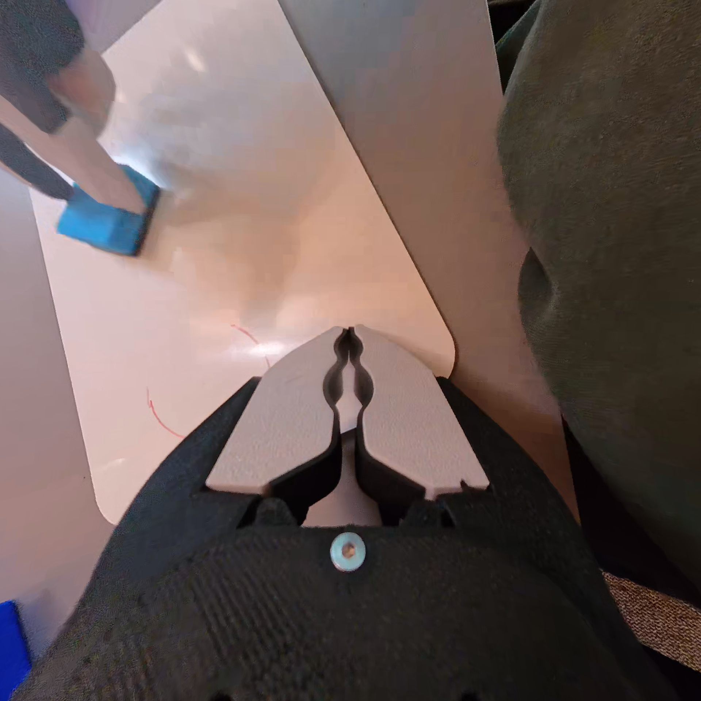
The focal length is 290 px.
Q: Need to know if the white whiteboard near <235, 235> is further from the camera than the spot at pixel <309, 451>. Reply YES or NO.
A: YES
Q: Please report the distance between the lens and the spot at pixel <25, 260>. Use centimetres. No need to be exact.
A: Around 22 cm.
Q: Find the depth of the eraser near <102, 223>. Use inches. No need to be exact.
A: Close to 7 in.
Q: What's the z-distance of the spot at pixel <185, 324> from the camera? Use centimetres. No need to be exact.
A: 18 cm, roughly.
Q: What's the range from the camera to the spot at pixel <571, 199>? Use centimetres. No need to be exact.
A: Depth: 9 cm.
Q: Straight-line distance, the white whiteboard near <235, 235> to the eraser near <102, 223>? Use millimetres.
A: Roughly 80 mm.
